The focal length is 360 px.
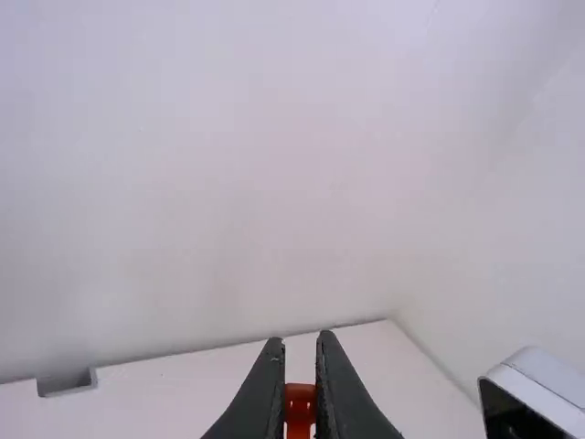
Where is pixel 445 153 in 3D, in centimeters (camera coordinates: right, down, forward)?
(30.5, -14.7, 74.7)

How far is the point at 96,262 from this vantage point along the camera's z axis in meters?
0.429

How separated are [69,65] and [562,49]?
0.943 m

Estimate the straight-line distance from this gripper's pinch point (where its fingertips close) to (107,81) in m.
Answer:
0.352

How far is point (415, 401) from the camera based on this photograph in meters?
0.748

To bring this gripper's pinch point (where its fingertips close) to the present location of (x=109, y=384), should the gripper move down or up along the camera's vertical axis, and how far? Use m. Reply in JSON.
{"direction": "down", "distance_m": 0.184}

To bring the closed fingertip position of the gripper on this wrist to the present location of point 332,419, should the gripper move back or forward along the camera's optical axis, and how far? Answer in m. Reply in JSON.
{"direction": "back", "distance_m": 0.037}

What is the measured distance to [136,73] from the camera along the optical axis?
13.79 inches

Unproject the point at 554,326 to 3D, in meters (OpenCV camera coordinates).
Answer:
(0.535, 0.219, 0.743)

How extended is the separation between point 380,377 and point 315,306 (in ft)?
0.680

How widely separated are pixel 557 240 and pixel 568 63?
388 mm

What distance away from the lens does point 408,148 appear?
0.665 meters

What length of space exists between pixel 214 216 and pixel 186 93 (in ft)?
0.556

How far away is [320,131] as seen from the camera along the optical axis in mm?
522

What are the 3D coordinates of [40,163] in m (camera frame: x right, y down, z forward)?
(-0.253, -0.058, 0.344)

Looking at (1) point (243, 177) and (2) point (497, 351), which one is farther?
(2) point (497, 351)

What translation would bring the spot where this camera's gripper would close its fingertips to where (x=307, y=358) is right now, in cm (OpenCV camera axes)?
(1.4, 23.8, 61.8)

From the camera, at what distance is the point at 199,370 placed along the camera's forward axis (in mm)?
566

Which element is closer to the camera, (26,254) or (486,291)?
(26,254)

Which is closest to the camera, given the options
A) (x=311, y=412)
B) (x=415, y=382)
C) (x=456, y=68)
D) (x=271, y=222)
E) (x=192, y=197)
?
(x=311, y=412)

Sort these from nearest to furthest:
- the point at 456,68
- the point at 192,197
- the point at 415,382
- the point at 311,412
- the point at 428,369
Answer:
the point at 311,412 < the point at 192,197 < the point at 456,68 < the point at 415,382 < the point at 428,369

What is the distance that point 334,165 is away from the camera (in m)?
0.578

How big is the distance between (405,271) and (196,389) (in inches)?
23.50

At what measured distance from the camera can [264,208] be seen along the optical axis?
1.773 feet

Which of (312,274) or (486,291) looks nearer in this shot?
(312,274)

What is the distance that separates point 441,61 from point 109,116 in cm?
51.2

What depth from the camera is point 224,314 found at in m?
0.612
